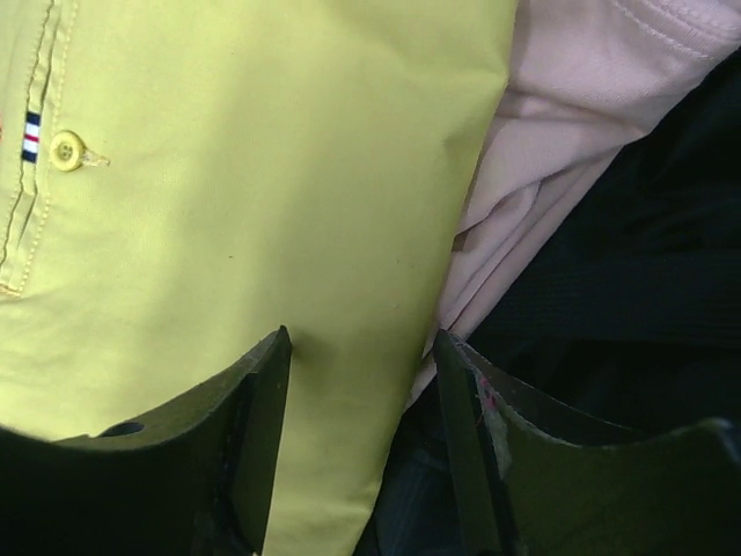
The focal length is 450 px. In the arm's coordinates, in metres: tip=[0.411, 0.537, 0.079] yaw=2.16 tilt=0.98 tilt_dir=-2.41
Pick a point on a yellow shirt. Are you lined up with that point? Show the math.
Yellow shirt: at (227, 170)
Where the gripper would land if lowered straight down: (362, 342)
Error right in the image ≈ -0.045 m
Error up in the image ≈ 0.059 m
Image right, in the arm's axes = (cos(yaw), sin(yaw)) = (cos(2.16), sin(2.16)) = (-0.556, 0.831)
Image up, in the arm's axes = (-sin(yaw), cos(yaw)) = (-0.831, -0.556)
Move = error right * image right + error up * image up = -0.045 * (-0.556, 0.831) + 0.059 * (-0.831, -0.556) = (-0.024, -0.070) m
Target = tip + move = (0.411, 0.537) + (-0.024, -0.070) = (0.387, 0.467) m
Length of the move = sqrt((-0.024)^2 + (-0.070)^2) = 0.074 m
Lined up (within 0.02 m)? 0.074 >= 0.02, so no
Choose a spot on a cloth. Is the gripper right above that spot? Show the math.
Cloth: at (600, 68)
Where the gripper would land if lowered straight down: (362, 342)
Error right in the image ≈ 0.074 m
Error up in the image ≈ 0.078 m
Image right, in the arm's axes = (cos(yaw), sin(yaw)) = (cos(2.16), sin(2.16)) = (-0.556, 0.831)
Image up, in the arm's axes = (-sin(yaw), cos(yaw)) = (-0.831, -0.556)
Move = error right * image right + error up * image up = 0.074 * (-0.556, 0.831) + 0.078 * (-0.831, -0.556) = (-0.106, 0.018) m
Target = tip + move = (0.411, 0.537) + (-0.106, 0.018) = (0.305, 0.555) m
Length of the move = sqrt((-0.106)^2 + 0.018^2) = 0.108 m
Lined up (within 0.02 m)? 0.108 >= 0.02, so no
